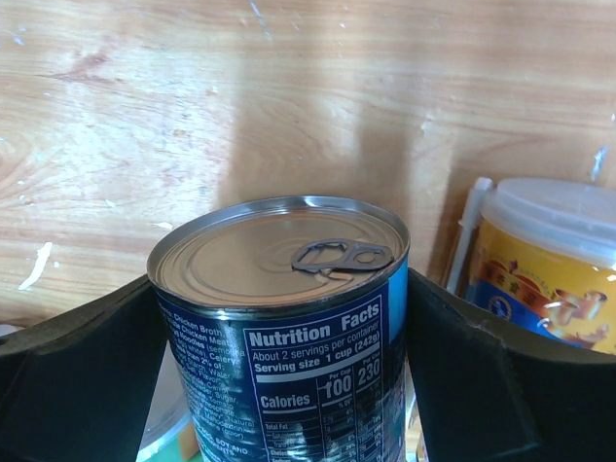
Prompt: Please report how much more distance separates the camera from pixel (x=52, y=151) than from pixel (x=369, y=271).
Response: 61 millimeters

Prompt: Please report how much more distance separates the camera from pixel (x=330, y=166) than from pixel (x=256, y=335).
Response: 78 millimeters

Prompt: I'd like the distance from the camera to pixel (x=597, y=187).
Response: 163 millimeters

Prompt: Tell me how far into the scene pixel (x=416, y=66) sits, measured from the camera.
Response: 147 millimeters

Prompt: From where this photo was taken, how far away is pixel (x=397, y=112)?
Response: 153 millimeters

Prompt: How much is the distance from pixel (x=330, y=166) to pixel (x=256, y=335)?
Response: 95 millimeters

